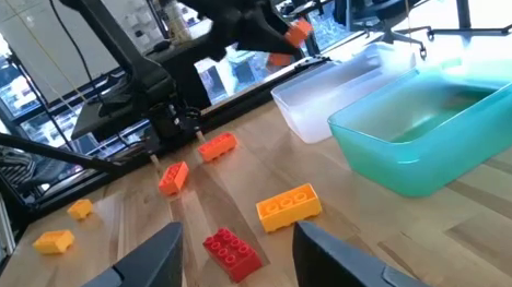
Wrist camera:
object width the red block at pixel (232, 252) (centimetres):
3.3
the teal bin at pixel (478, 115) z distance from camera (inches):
12.0
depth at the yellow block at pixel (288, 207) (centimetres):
37.3
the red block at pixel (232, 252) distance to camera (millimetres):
353
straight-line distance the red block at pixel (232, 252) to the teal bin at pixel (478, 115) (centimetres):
25.2
